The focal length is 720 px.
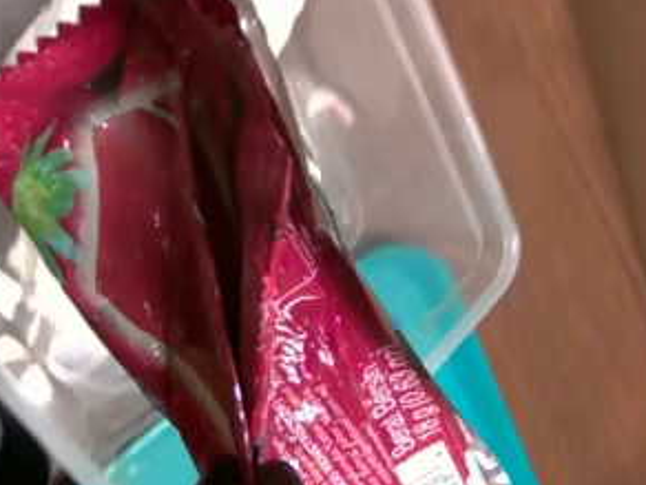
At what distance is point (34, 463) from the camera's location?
0.301 m

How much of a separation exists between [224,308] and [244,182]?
1.6cm

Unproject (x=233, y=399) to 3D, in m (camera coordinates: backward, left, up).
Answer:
(-0.084, 0.011, -0.018)

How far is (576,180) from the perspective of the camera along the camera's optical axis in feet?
1.576

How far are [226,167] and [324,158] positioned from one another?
0.267 meters

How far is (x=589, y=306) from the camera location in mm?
511

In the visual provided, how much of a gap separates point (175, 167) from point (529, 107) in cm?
38.6

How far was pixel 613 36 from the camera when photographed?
1.461 ft

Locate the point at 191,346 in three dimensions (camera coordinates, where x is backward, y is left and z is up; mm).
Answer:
(-89, 17, -13)

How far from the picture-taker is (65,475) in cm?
31.2

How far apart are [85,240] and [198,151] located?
0.020 metres

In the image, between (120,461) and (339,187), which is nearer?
(120,461)

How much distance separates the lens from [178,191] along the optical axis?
93mm

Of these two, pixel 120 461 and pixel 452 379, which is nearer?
pixel 120 461

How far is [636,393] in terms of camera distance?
0.561 metres

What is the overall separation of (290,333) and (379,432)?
0.072 ft

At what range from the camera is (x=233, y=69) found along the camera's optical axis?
0.093 meters

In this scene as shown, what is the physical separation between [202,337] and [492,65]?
1.210 feet

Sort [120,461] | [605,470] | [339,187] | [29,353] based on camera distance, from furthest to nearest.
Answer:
[605,470]
[339,187]
[120,461]
[29,353]

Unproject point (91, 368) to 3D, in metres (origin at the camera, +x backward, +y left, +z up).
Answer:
(-0.308, 0.102, -0.055)

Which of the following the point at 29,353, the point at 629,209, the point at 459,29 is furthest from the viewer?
the point at 629,209

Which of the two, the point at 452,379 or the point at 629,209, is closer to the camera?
the point at 452,379

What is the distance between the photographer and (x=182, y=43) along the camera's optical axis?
0.097 meters
